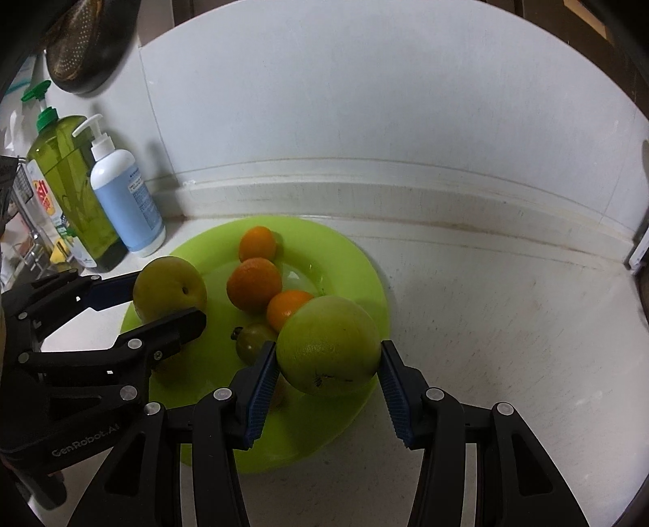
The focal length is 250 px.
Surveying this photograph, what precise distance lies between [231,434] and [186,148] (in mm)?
295

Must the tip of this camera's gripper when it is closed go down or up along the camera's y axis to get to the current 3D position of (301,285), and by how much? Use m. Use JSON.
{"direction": "up", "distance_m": 0.031}

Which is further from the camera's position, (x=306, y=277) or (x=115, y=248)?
(x=115, y=248)

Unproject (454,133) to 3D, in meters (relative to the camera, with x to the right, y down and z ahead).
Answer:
(0.118, -0.135, 0.182)

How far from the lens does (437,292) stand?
0.192 m

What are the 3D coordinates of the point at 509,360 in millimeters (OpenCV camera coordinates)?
(137, 62, 145)

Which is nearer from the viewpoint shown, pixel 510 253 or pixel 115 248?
pixel 510 253

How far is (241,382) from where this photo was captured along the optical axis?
0.277 ft

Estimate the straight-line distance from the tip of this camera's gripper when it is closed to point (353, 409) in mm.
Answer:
37

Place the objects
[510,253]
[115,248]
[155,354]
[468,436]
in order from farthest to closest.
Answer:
[115,248], [510,253], [155,354], [468,436]

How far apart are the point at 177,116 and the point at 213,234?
5.90 inches

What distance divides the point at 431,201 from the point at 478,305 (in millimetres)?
113

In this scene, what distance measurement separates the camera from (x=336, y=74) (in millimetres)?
161

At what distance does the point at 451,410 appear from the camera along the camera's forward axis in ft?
0.215

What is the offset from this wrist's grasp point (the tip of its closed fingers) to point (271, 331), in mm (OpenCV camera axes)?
(-36, -4, 21)

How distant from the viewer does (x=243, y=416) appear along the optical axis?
68 millimetres

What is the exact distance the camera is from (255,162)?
0.792 ft

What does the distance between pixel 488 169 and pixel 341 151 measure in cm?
15.2

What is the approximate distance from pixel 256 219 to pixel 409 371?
0.202 metres

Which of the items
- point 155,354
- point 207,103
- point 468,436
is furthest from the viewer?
point 207,103

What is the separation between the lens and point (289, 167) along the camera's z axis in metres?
0.240

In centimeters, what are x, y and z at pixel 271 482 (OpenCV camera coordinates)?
(-3.3, 12.0, 10.9)

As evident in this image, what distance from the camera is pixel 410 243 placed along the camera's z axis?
0.232 m

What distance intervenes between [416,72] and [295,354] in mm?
228

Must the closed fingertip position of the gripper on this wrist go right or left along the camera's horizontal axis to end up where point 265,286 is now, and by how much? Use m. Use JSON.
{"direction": "left", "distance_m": 0.042}

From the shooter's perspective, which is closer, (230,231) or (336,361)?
(336,361)

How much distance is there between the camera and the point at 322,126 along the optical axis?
0.667ft
